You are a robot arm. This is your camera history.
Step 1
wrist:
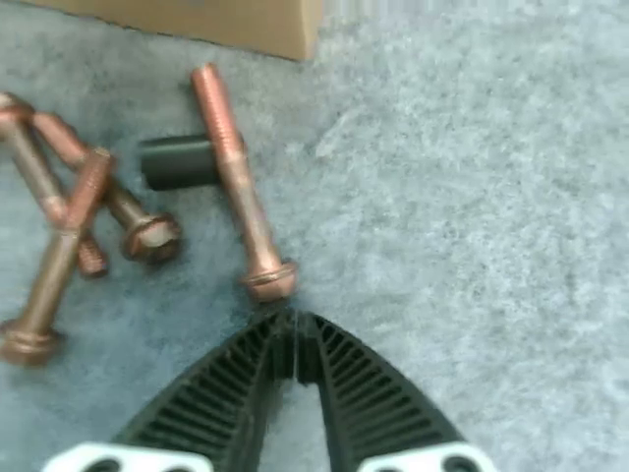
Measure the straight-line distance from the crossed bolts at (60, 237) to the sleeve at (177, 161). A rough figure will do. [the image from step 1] 4 centimetres.
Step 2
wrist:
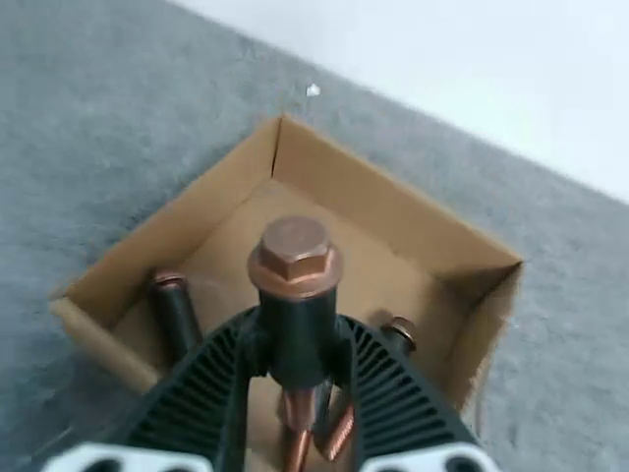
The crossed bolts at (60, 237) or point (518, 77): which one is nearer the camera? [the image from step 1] The crossed bolts at (60, 237).
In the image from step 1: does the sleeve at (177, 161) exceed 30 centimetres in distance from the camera Nope.
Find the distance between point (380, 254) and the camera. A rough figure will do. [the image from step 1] 15 centimetres.
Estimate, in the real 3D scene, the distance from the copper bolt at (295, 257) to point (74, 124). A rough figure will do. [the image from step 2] 28 centimetres.
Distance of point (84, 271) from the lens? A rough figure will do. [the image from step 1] 15 centimetres.
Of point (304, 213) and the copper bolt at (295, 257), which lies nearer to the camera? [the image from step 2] The copper bolt at (295, 257).
